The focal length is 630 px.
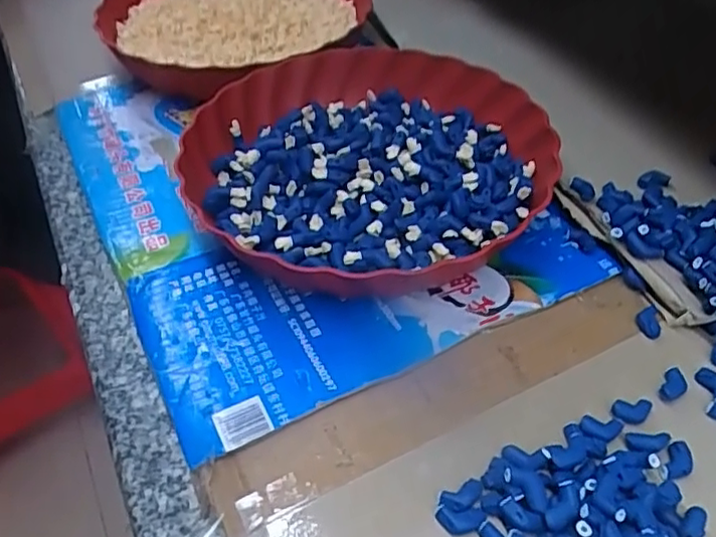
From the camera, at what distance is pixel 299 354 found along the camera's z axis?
35.8 cm

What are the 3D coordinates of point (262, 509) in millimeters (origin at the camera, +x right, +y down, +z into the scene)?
(-45, 113, 298)

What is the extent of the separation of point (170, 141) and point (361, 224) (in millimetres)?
227

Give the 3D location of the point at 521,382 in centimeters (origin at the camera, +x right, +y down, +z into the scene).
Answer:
(8.9, 6.2, 34.7)

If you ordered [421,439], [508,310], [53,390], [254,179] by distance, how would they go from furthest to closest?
[53,390] → [254,179] → [508,310] → [421,439]

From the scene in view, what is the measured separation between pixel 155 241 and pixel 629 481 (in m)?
0.319

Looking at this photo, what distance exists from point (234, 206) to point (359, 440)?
17.3 cm

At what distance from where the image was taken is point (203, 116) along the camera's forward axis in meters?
0.478

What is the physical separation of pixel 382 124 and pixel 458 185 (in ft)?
0.260

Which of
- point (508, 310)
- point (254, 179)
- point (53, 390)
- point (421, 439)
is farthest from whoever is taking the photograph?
point (53, 390)

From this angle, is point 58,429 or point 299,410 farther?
point 58,429

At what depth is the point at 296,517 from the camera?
295mm

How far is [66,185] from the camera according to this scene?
506 millimetres

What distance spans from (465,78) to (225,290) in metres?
0.260

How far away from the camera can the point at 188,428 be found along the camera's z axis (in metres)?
0.329

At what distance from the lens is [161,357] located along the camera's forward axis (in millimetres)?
364

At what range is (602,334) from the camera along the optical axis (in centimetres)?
36.9

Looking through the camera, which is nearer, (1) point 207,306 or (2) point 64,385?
(1) point 207,306

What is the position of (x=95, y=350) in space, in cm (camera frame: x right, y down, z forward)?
(-15.7, 4.9, 38.0)

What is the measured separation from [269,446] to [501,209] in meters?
0.201

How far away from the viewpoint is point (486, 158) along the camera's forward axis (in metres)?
0.456

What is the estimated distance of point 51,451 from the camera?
1186 millimetres

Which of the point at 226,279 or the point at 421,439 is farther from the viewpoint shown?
the point at 226,279
